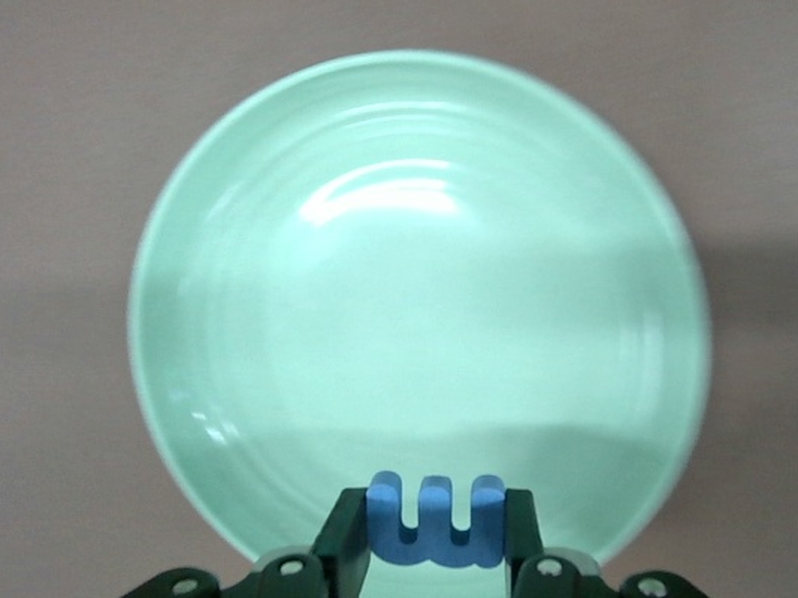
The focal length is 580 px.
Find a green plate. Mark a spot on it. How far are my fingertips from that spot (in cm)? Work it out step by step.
Where the fingertips would meet: pixel (434, 542), depth ≈ 16.4 cm
Green plate: pixel (411, 268), depth ≈ 21.3 cm
Ahead = object depth − fingertip depth = 21.3 − 16.4 = 4.9 cm
Right of the fingertips ≈ -1.1 cm
Down from the fingertips ≈ -8.2 cm
Distance = √(ahead² + right² + down²) = √(4.9² + (-1.1)² + (-8.2)²) = 9.6 cm
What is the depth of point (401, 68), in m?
0.181
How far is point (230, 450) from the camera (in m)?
0.225
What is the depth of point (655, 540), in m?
0.226
